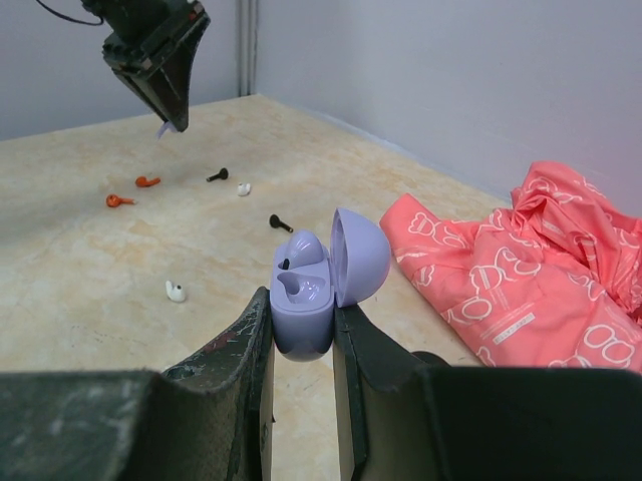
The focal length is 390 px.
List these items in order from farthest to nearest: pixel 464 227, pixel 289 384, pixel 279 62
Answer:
1. pixel 279 62
2. pixel 464 227
3. pixel 289 384

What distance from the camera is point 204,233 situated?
1.513 ft

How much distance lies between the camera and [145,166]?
57.0 centimetres

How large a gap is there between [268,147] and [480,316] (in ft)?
1.522

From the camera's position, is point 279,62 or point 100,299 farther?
point 279,62

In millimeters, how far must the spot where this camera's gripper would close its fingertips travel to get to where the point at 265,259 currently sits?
295

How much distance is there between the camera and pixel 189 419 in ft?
0.150

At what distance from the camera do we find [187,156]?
61.2 cm

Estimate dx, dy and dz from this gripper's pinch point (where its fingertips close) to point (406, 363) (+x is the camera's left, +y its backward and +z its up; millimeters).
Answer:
(-21, 69, -4)

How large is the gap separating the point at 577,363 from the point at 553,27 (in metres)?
0.434

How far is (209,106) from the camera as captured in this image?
31.44 inches

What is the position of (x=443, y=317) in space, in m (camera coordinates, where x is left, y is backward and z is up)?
(-0.118, -0.376, -0.070)

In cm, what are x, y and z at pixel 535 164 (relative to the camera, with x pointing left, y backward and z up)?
(-24.6, -44.7, 9.1)

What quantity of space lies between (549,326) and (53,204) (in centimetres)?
54.5

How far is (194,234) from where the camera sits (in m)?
0.457

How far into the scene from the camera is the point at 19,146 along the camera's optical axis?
1.881 ft

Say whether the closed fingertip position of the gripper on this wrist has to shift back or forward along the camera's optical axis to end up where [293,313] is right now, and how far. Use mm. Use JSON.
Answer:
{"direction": "back", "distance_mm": 34}

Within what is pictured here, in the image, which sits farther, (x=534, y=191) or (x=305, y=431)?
(x=534, y=191)

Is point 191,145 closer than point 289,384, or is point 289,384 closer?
point 289,384

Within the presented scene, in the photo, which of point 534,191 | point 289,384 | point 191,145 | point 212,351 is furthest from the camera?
point 191,145

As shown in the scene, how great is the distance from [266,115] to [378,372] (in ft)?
2.577

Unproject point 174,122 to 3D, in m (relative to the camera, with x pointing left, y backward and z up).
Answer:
(0.161, -0.429, 0.133)

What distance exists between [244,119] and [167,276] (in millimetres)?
459

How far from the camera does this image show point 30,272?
1.247ft

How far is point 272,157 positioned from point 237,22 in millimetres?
411

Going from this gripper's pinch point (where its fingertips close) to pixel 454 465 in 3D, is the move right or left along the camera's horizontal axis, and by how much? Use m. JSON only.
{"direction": "right", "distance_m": 0.016}

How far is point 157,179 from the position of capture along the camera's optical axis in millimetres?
539
